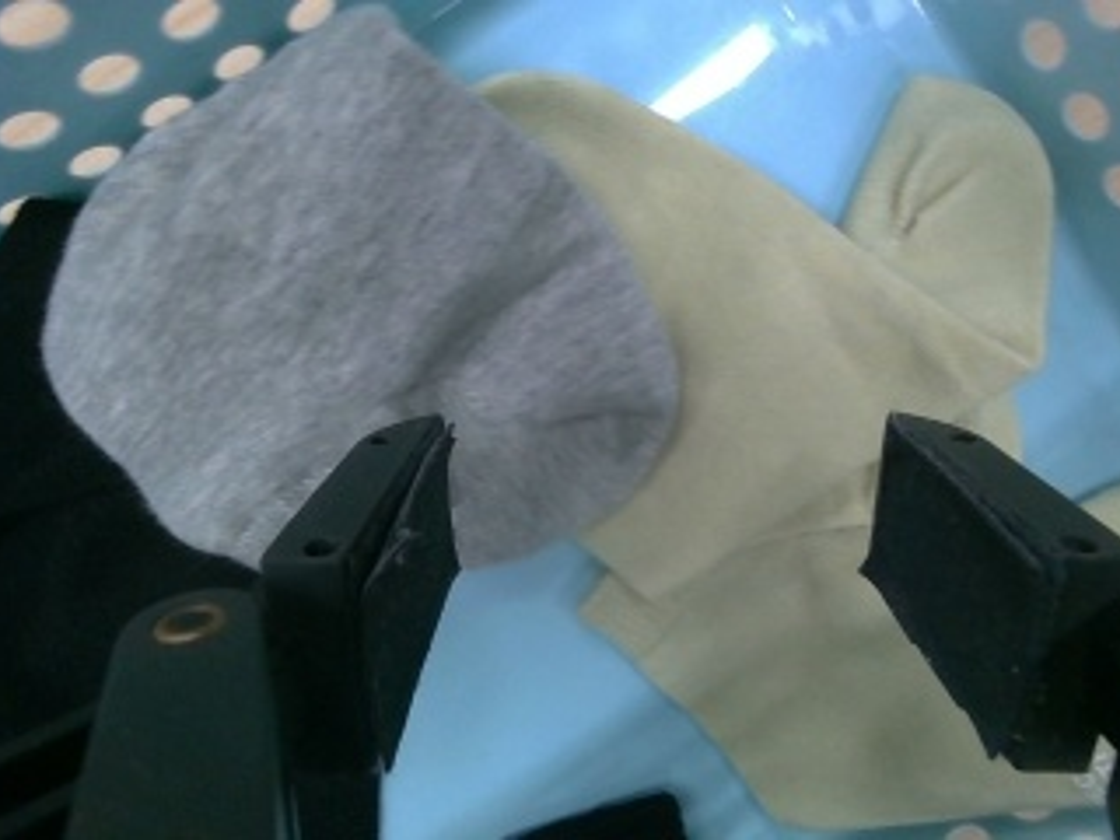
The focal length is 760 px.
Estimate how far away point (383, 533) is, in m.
0.077
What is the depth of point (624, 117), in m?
0.143
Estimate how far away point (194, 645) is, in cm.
6.3
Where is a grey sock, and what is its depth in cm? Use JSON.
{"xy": [348, 271], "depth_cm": 11.1}
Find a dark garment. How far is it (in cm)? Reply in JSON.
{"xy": [12, 547], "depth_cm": 14.6}
